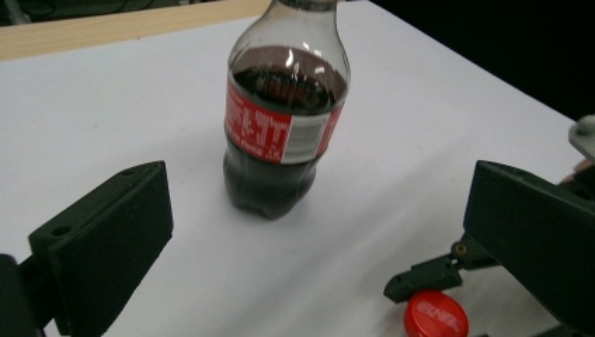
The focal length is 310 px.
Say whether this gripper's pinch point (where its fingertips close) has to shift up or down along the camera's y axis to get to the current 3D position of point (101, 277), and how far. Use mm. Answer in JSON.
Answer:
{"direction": "down", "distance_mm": 20}

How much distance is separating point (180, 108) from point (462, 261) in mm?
239

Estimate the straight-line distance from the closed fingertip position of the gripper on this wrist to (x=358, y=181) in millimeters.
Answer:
146

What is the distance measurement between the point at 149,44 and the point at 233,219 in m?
0.227

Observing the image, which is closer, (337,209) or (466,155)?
(337,209)

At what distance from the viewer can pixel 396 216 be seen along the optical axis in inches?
9.32

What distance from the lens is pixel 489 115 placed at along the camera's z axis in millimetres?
364

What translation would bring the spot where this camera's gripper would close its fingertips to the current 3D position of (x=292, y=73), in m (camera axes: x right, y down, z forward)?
(-0.012, -0.044, 0.022)

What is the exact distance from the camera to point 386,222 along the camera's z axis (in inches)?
9.12

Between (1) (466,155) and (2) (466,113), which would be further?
(2) (466,113)

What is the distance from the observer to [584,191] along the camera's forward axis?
14.2cm

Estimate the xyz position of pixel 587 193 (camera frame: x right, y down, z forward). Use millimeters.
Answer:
(135, 11, 141)

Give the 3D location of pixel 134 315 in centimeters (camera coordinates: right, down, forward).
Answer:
(-8.6, 7.7, 15.9)

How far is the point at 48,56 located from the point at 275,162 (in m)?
0.261

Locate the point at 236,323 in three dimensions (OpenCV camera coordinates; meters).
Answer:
(-0.034, 0.085, 0.167)

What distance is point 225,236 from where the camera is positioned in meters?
0.198

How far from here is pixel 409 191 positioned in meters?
0.257

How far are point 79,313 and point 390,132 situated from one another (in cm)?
28.6

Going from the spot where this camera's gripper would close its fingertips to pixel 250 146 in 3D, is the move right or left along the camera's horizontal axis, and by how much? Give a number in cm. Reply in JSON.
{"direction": "left", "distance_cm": 3.4}

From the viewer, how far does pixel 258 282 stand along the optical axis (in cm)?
18.3

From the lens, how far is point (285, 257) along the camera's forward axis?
19.7 cm

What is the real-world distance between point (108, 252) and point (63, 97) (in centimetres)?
24.8

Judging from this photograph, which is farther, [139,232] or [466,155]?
[466,155]

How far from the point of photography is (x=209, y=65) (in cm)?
31.3

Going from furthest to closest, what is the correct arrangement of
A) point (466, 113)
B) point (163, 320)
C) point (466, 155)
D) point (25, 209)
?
point (466, 113) → point (466, 155) → point (25, 209) → point (163, 320)

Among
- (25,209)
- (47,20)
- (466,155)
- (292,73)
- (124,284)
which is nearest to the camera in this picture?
(124,284)

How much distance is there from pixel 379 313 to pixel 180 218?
0.140 meters
